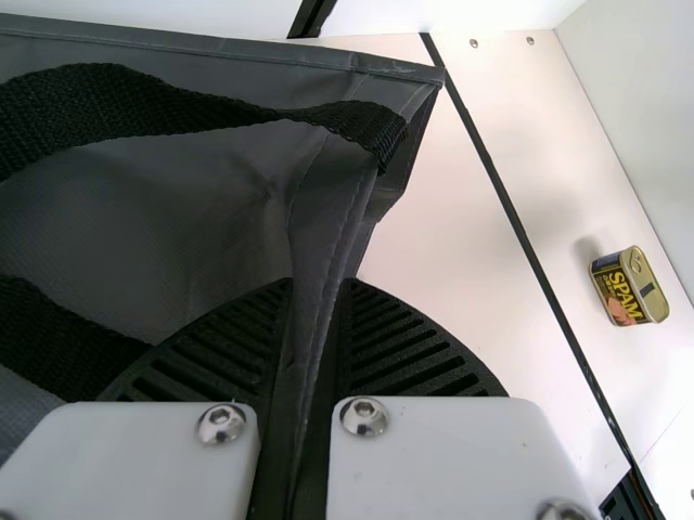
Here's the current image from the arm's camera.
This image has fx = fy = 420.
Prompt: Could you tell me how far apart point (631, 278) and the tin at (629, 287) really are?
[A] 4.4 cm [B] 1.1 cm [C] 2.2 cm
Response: B

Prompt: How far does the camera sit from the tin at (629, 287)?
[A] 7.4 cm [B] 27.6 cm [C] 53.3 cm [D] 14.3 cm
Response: C

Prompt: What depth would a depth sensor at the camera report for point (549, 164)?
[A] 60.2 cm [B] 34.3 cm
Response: A

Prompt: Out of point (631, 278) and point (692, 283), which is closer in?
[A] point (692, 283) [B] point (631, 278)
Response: B

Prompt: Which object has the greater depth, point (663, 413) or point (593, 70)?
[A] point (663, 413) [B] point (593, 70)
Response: B

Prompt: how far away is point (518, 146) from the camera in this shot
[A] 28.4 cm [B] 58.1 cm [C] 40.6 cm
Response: B

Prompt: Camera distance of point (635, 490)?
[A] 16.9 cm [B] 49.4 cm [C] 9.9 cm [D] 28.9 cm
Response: B

